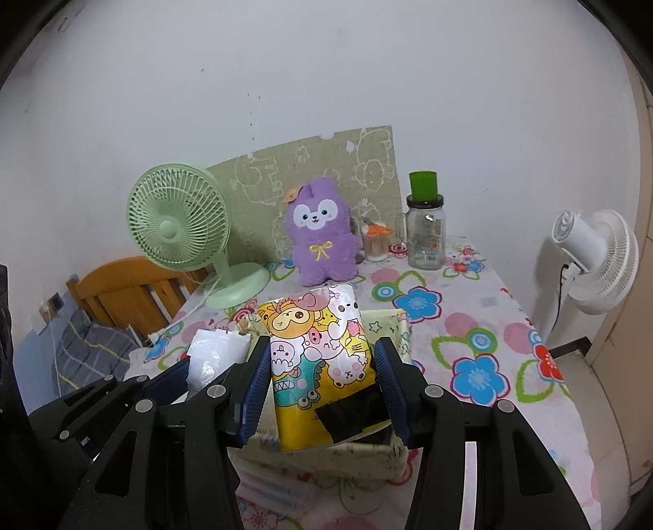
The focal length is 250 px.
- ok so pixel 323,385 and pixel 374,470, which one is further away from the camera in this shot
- pixel 374,470
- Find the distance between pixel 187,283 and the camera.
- 65.9 cm
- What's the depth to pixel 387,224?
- 56.6 cm
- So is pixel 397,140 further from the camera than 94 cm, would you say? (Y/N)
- N
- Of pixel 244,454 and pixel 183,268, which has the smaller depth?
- pixel 244,454
